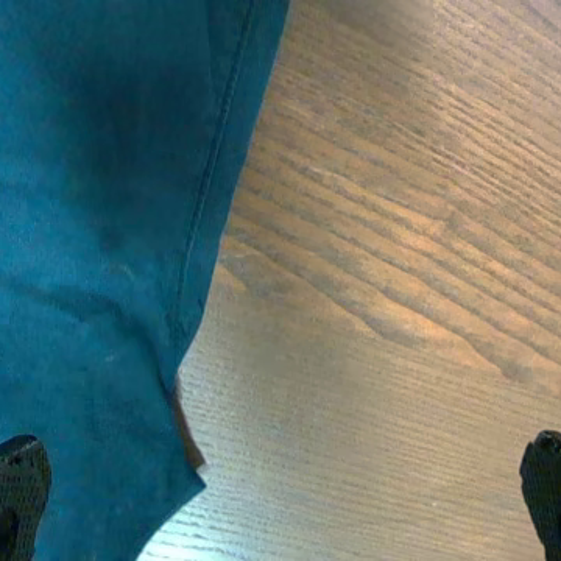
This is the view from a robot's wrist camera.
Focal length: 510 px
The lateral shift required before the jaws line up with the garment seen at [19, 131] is 91 mm to the left.
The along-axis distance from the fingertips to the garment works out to 106 mm.
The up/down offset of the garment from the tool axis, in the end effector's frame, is 42 mm up.
